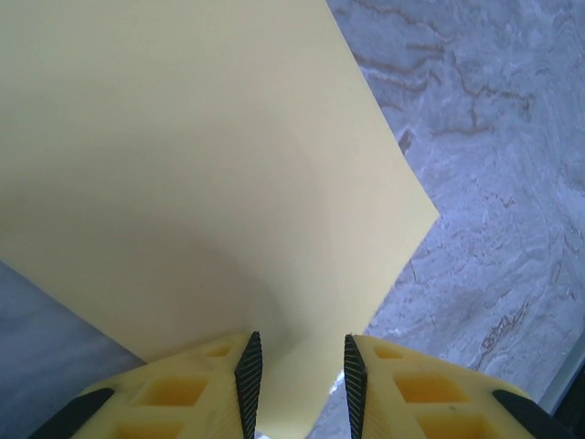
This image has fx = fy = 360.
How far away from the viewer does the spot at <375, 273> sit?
121mm
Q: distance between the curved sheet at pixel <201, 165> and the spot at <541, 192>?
197mm
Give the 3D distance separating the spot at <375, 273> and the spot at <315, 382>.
40mm
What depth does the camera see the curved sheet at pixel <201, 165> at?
81mm
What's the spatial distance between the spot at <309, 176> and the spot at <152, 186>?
42mm
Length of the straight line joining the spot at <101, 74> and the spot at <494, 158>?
159mm
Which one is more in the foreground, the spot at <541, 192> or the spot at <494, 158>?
the spot at <494, 158>
